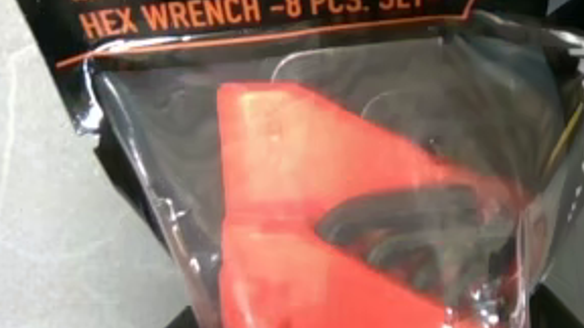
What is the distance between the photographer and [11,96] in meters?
0.102

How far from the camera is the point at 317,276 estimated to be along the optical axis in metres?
0.076

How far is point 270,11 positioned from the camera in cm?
8.5

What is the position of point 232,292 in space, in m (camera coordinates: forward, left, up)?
(0.079, 0.006, -0.015)

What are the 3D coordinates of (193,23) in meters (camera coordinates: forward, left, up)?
(0.087, 0.013, 0.018)

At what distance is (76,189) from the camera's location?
10.4cm

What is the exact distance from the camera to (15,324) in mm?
110

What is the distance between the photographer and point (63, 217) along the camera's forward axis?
0.105m

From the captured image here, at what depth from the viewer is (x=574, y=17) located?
0.083 m

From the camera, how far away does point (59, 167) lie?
104 millimetres

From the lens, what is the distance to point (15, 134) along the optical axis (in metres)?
0.103

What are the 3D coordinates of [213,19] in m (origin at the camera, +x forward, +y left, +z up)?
(0.086, 0.010, 0.019)
